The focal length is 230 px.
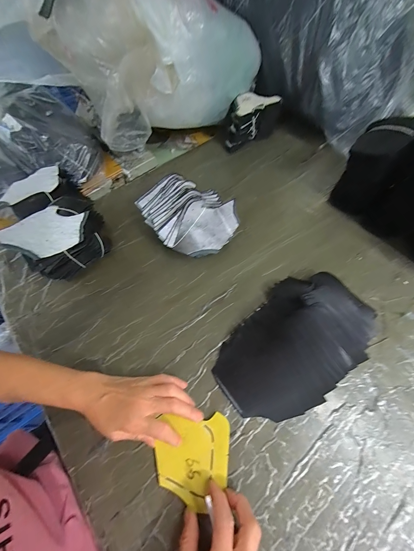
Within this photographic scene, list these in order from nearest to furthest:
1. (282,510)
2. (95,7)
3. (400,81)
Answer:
(282,510) < (95,7) < (400,81)

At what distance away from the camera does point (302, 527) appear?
267mm

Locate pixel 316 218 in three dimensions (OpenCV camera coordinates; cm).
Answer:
(24.1, -12.7, 50.0)

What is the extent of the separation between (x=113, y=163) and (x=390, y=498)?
826 mm

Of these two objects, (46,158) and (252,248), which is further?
(46,158)

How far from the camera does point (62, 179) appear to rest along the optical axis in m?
0.46

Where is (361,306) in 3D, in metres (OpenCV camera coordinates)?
(0.257, 0.051, 0.375)

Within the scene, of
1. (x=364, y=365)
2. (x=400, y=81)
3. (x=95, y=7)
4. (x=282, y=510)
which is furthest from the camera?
(x=400, y=81)

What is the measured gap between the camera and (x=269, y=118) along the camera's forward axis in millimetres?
608

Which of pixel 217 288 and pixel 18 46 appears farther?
pixel 18 46

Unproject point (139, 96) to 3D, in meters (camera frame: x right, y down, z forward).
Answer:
(-0.146, -0.385, 0.487)

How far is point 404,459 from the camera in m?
0.30

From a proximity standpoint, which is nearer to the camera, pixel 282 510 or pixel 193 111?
pixel 282 510

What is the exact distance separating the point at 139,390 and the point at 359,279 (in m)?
0.43

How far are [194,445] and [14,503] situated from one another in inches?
7.50

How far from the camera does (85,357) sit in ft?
1.21

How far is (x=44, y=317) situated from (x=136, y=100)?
48.5cm

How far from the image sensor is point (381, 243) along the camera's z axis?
0.47 metres

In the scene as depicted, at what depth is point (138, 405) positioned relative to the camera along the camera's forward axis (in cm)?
29.4

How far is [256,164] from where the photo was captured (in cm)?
59.7

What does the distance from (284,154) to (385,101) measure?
8.92 inches

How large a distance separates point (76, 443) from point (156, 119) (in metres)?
0.64

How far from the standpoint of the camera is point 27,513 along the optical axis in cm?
22.7
